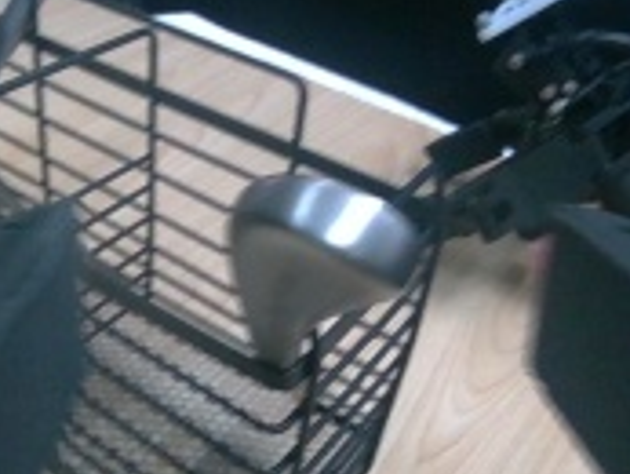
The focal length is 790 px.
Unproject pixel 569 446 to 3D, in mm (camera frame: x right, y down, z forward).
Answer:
(100, 83, 324)

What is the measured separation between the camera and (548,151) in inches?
13.98

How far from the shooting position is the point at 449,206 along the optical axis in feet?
1.217

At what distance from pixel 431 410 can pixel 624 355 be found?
0.817 feet

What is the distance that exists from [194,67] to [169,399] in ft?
1.024

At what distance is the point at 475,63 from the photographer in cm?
133.8

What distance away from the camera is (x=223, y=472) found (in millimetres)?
292

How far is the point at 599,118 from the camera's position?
0.349 m

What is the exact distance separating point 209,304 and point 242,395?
0.068 m

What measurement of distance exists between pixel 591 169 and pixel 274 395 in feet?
0.552

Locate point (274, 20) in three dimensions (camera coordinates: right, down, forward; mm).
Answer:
(-81, -427, 1555)

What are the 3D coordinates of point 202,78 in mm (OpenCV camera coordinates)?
(-80, -112, 552)

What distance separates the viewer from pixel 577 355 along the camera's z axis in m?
0.097

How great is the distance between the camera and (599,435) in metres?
0.092

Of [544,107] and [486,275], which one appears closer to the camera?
[544,107]

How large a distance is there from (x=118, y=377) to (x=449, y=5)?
1.137m

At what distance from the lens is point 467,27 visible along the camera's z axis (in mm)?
1318

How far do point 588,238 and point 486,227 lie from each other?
0.880 ft

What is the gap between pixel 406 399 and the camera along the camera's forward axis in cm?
33.2

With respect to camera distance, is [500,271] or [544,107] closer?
[544,107]
